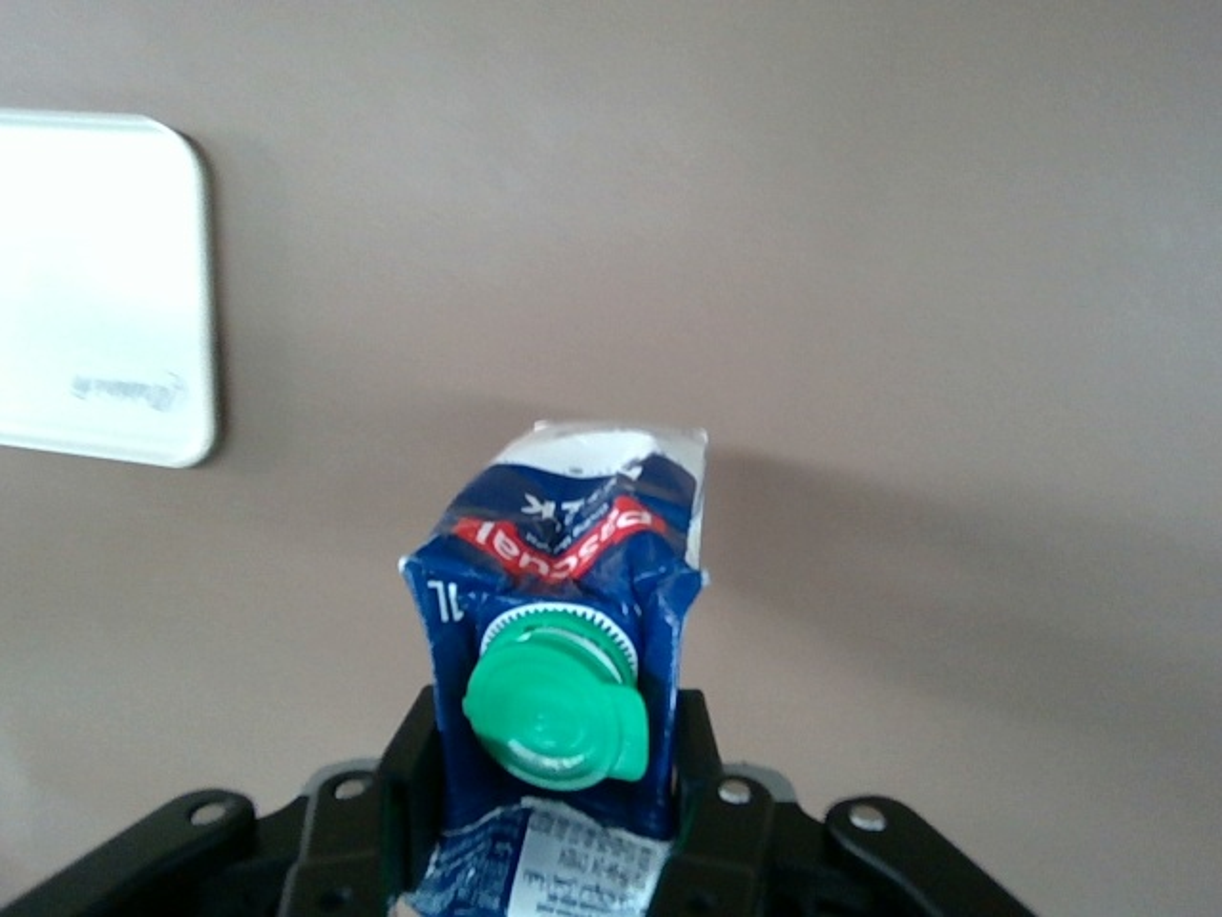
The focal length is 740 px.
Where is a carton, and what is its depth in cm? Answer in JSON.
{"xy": [568, 556], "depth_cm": 14.2}
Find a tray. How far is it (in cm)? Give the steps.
Pixel: (96, 289)
Edge pixels: (110, 115), (110, 459)
Size in the image = 459 - 115 = 344 px
Actual size ≈ 23.0 cm
Distance from the camera = focal length · actual size / size in the image = 740 · 23.0 / 344 = 49.5 cm
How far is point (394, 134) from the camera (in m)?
0.434
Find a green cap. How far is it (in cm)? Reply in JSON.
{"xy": [556, 709], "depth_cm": 12.6}
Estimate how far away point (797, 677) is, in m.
0.463
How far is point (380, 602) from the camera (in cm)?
51.0
